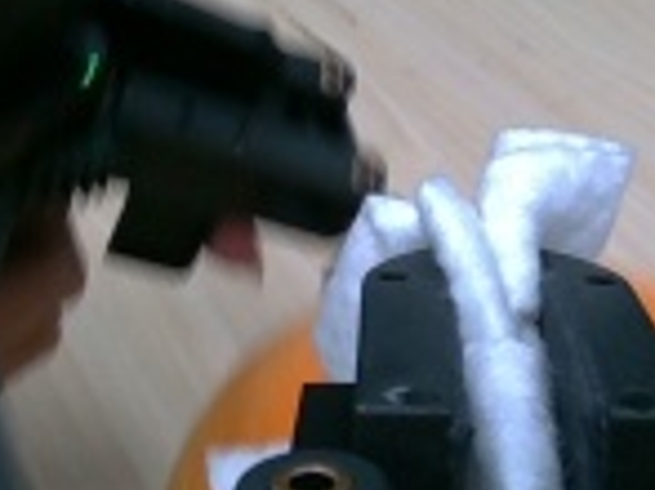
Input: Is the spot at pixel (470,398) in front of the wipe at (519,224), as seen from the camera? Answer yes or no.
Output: Yes
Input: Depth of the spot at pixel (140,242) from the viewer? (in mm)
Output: 197 millimetres
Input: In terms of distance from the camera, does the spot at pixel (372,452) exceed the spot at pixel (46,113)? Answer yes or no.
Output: No
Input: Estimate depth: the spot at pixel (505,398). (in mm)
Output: 87 millimetres
